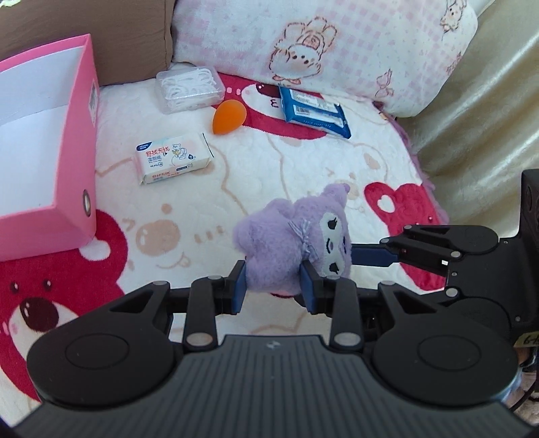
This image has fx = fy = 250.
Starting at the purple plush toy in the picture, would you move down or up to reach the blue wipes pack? Up.
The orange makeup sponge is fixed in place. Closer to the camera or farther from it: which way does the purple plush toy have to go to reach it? Farther.
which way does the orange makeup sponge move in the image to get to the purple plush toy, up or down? Down.
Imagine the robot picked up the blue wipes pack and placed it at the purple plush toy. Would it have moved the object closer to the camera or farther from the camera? Closer.
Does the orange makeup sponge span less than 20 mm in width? No.
